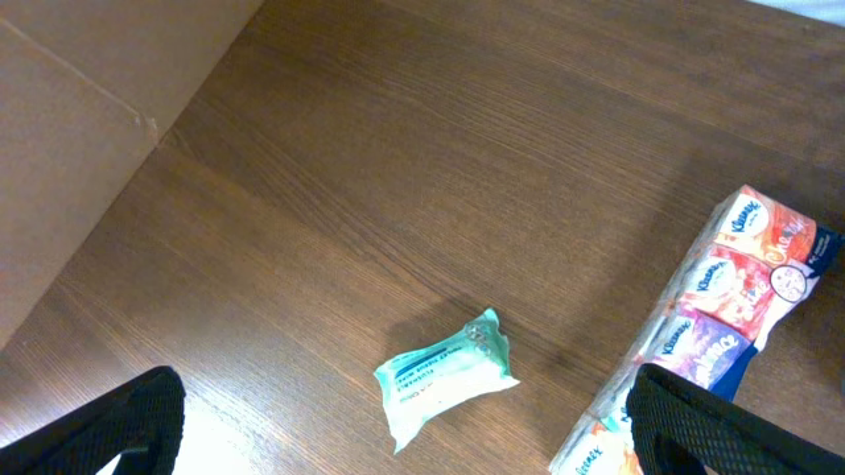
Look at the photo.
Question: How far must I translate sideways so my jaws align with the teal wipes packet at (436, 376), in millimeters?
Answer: 10 mm right

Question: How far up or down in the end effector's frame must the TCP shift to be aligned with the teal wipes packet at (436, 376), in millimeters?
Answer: 174 mm down

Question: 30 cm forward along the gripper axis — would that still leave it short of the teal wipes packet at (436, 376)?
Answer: no

